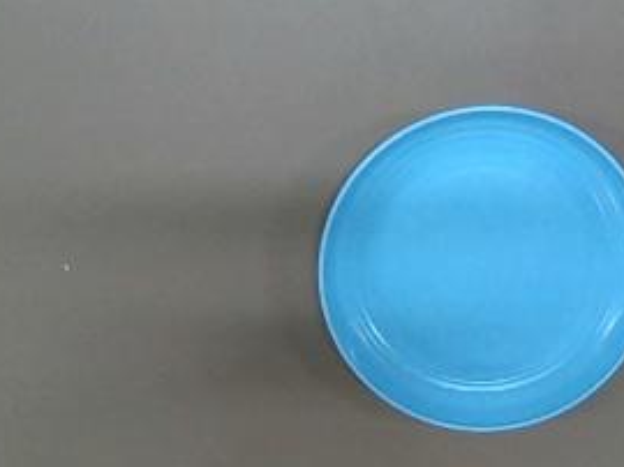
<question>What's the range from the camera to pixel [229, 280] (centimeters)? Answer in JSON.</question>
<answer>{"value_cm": 55}</answer>
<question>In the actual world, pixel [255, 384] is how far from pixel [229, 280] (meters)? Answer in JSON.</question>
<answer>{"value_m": 0.07}</answer>
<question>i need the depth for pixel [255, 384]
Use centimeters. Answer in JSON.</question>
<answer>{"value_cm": 57}</answer>
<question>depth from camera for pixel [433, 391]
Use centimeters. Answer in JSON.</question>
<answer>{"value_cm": 55}</answer>
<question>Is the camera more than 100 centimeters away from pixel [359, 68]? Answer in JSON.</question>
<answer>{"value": false}</answer>
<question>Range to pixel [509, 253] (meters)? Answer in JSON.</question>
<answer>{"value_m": 0.53}</answer>
